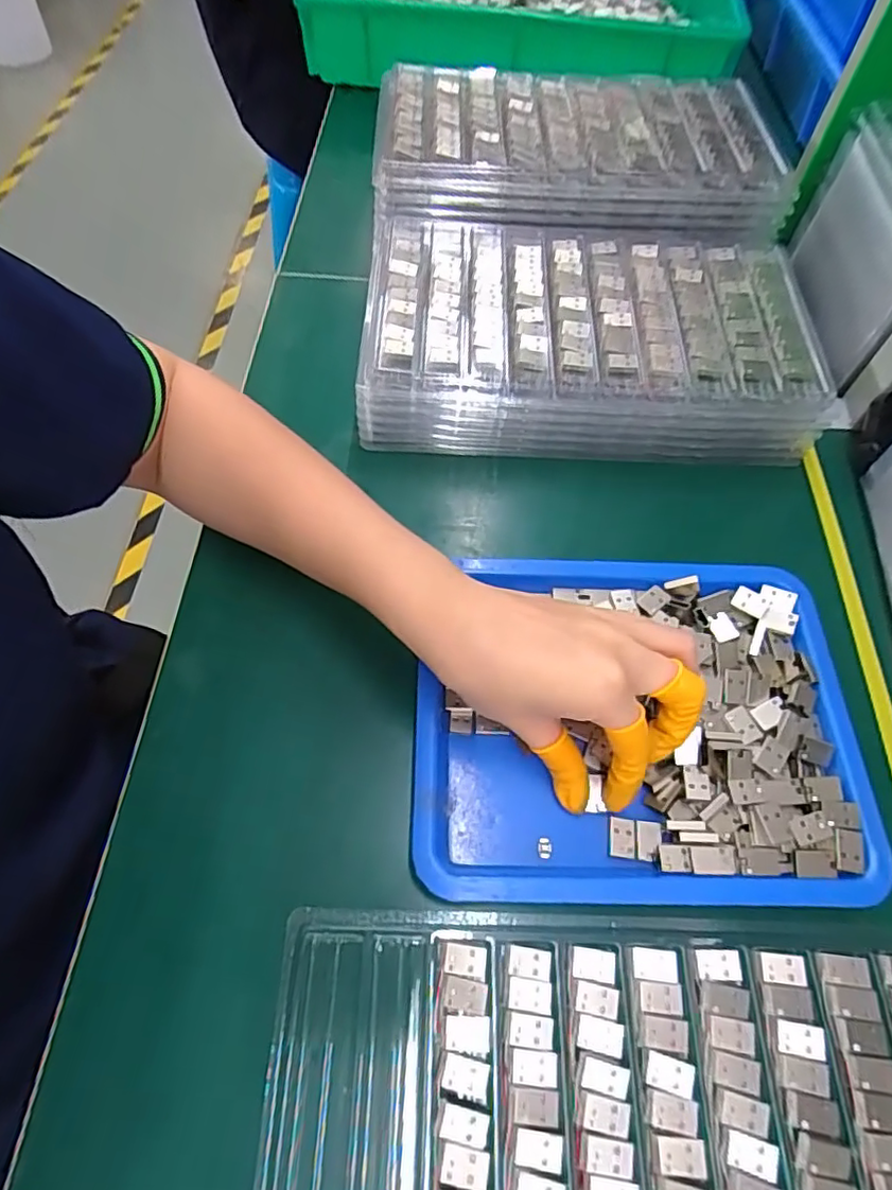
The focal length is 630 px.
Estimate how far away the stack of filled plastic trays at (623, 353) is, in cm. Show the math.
Edge pixels: (360, 335), (825, 365)
True span ≈ 32.3 cm
Apparent span = √((825 - 360)² + (365 - 335)²) = 466 px
Distance from the camera = focal length × true span / apparent span = 630 × 32.3 / 466 = 43.7 cm
